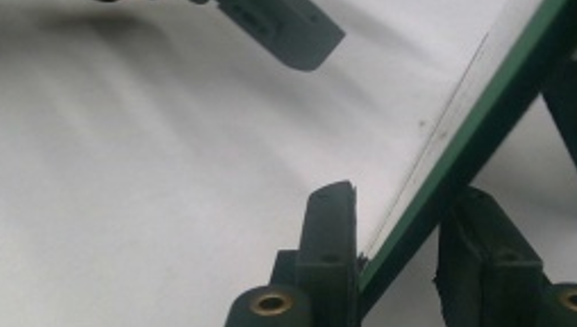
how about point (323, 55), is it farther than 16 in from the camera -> nope
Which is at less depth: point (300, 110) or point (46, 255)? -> point (46, 255)
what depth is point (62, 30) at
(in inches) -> 10.7 in
